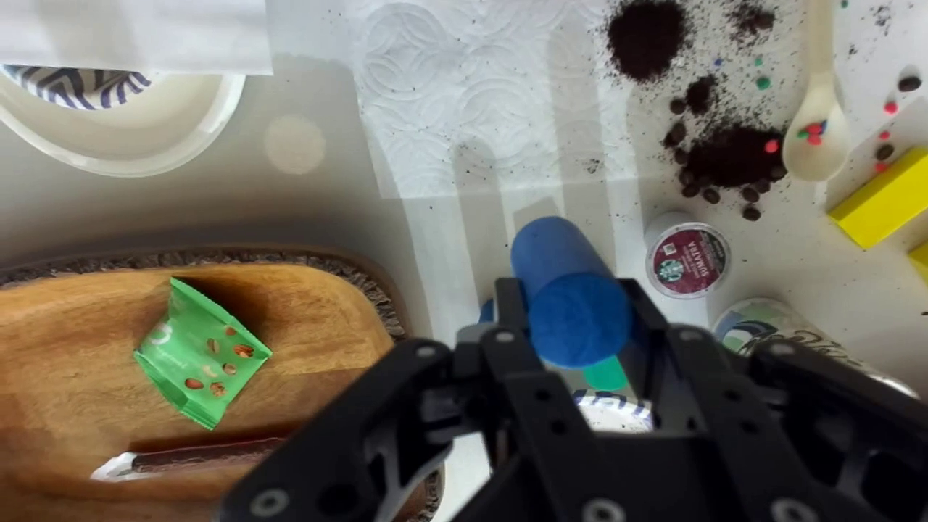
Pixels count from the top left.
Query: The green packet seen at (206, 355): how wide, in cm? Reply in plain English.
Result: For the green packet seen at (206, 355), the width is 7.8cm.
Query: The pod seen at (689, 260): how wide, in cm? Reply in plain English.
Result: For the pod seen at (689, 260), the width is 4.8cm.
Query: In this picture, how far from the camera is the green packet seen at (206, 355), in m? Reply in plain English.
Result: The z-distance from the camera to the green packet seen at (206, 355) is 0.400m.
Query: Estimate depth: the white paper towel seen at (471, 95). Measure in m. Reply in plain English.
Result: From where the picture was taken, the white paper towel seen at (471, 95) is about 0.340m away.
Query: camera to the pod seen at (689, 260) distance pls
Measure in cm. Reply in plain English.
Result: In this image, the depth of the pod seen at (689, 260) is roughly 31.4cm.
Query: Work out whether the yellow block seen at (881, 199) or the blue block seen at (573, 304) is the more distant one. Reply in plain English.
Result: Of the yellow block seen at (881, 199) and the blue block seen at (573, 304), the camera is farther from the yellow block.
